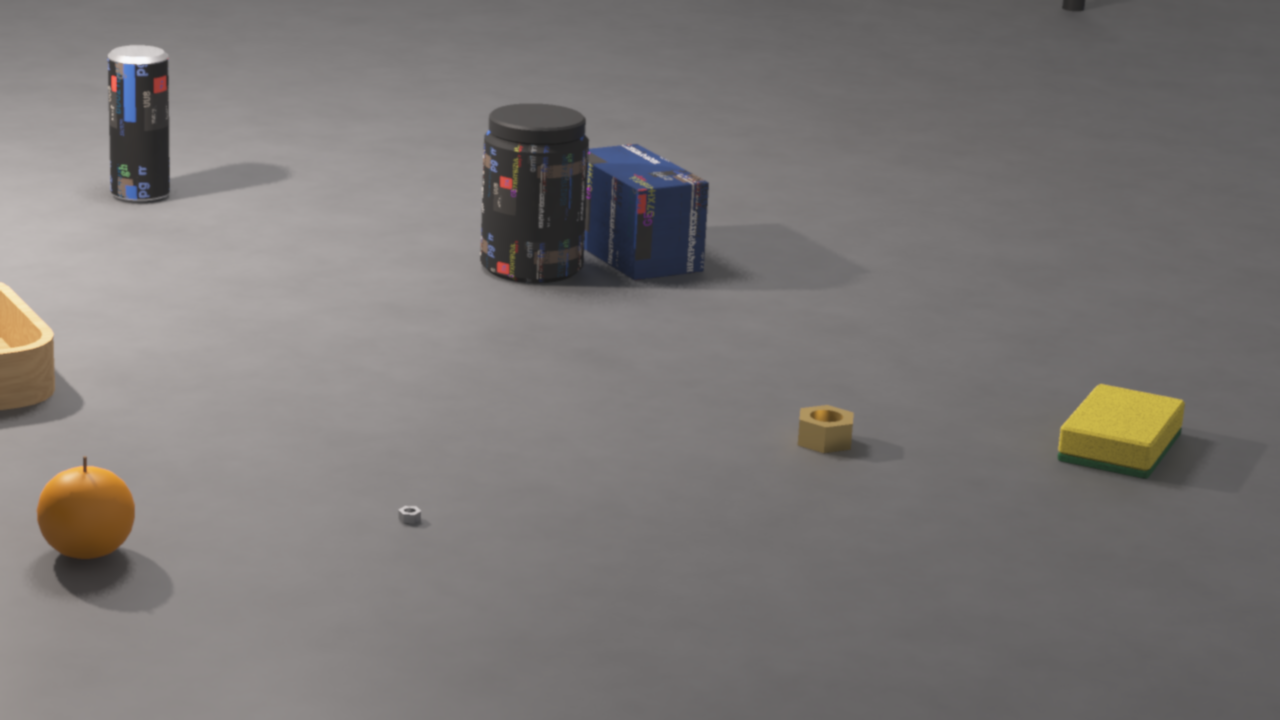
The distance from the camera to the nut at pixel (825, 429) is 1.9 metres.
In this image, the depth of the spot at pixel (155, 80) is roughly 2.3 metres.
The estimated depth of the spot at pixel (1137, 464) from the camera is 1.9 metres.
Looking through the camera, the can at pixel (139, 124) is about 2.3 metres away.
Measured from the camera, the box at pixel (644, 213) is 2.2 metres away.
